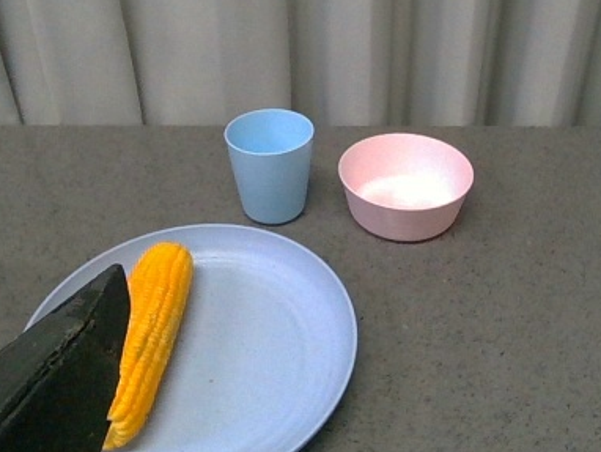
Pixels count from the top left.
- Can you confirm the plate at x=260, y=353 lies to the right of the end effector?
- no
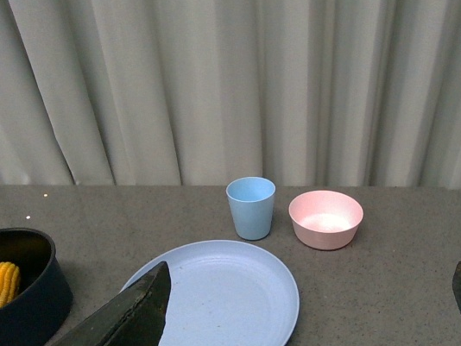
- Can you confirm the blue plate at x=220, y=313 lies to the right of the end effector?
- no
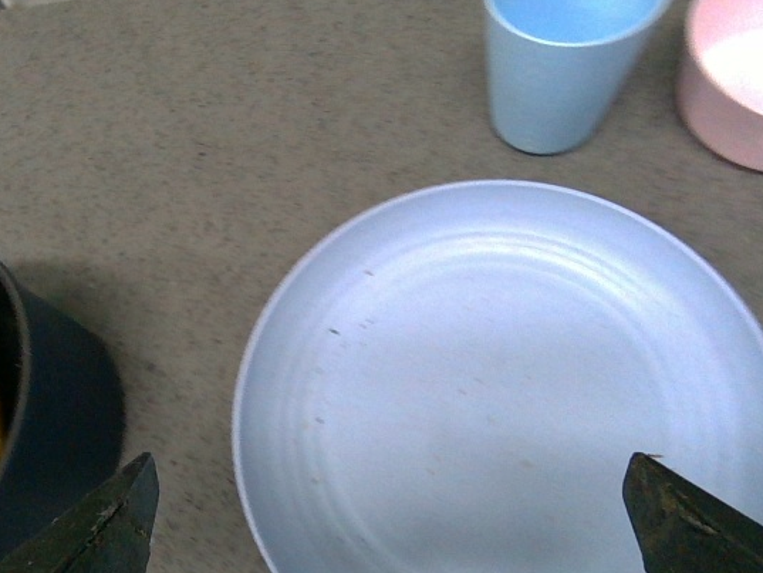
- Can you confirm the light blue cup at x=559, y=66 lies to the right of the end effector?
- yes
